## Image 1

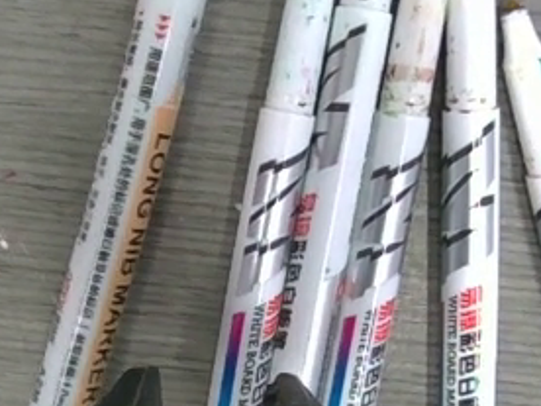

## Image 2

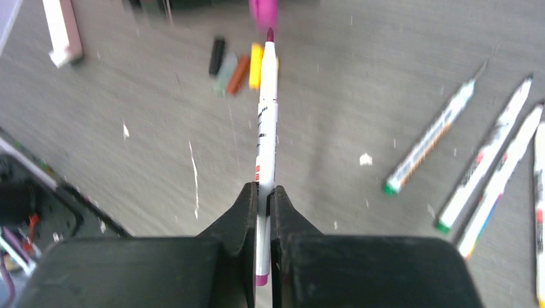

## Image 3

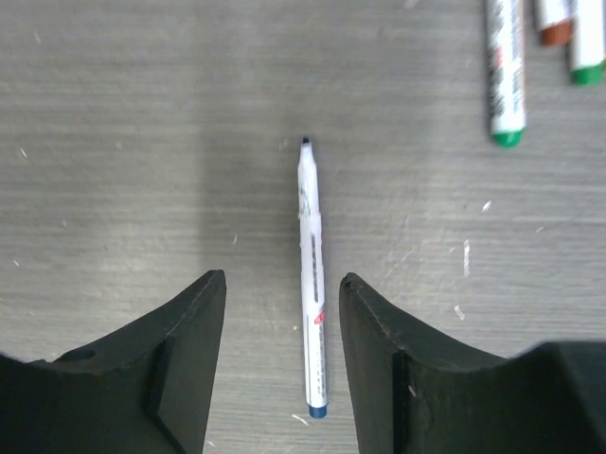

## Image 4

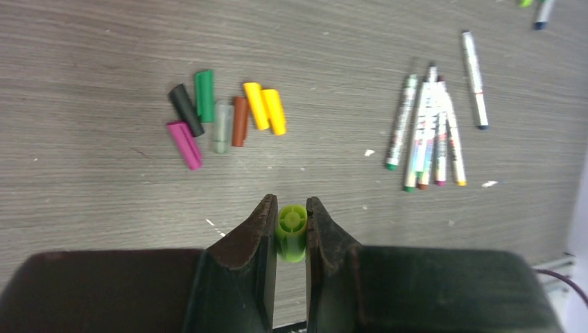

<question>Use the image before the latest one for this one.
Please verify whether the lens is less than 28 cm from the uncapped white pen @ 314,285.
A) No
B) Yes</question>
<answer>B) Yes</answer>
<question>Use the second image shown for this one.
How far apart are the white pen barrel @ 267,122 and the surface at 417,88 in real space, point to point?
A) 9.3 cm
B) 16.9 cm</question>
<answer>B) 16.9 cm</answer>
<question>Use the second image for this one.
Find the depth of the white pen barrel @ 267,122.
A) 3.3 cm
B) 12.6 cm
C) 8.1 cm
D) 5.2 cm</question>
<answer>B) 12.6 cm</answer>
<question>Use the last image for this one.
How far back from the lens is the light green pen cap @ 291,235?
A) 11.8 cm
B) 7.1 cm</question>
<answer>A) 11.8 cm</answer>
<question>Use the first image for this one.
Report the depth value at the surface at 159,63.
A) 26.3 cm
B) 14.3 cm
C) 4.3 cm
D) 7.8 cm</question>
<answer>B) 14.3 cm</answer>
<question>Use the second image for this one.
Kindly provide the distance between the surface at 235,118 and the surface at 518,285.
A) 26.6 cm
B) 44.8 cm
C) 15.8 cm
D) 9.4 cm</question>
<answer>A) 26.6 cm</answer>
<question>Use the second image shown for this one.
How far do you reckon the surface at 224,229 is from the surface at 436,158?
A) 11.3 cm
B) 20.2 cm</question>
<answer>B) 20.2 cm</answer>
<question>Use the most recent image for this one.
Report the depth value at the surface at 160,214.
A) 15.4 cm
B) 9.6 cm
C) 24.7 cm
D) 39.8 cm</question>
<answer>C) 24.7 cm</answer>
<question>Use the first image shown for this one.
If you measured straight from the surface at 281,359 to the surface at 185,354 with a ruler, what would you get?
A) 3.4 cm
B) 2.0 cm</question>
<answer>B) 2.0 cm</answer>
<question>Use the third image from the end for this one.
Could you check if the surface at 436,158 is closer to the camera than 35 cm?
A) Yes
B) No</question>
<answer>A) Yes</answer>
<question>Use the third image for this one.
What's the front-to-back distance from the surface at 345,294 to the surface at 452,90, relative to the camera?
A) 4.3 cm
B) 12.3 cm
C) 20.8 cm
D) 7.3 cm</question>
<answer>A) 4.3 cm</answer>
